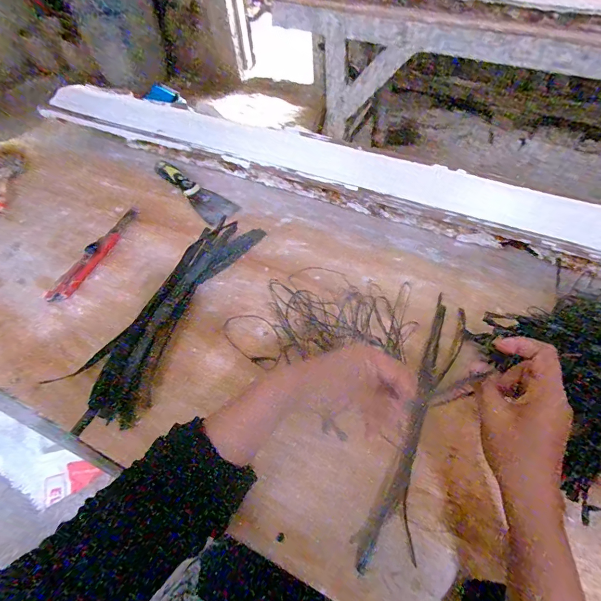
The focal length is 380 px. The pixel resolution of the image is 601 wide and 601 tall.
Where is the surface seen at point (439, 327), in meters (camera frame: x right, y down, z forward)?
(0.172, 0.033, 0.469)

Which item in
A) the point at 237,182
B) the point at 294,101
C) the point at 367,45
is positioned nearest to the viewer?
the point at 237,182

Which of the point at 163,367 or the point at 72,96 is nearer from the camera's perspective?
the point at 163,367

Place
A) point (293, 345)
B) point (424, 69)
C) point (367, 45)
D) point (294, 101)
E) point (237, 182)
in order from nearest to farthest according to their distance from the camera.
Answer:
point (293, 345) < point (237, 182) < point (367, 45) < point (424, 69) < point (294, 101)

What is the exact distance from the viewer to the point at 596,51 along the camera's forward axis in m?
1.094

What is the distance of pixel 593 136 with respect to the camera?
6.747ft

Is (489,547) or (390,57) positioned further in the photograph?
(390,57)

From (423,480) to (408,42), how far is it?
131.4cm

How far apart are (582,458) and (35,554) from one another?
48.1 centimetres

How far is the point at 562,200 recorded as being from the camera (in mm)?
559

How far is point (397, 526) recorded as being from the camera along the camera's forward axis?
1.125 feet

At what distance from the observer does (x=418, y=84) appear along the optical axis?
2.153 metres

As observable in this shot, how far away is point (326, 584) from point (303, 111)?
2.825 meters

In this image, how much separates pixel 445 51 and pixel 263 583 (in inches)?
57.26

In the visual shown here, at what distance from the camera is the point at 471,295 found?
0.496m

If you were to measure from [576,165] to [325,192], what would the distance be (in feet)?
7.515

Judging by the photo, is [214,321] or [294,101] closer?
[214,321]

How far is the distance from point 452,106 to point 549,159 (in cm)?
63.6

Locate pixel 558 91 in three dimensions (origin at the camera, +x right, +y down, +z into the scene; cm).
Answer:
(133.2, -107.9, 197.7)

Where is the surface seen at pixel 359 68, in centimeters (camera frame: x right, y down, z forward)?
(20.3, -79.7, 133.0)

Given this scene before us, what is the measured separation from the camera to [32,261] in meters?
0.572

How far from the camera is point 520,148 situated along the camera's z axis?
219.4cm

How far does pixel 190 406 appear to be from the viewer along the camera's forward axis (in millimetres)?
425
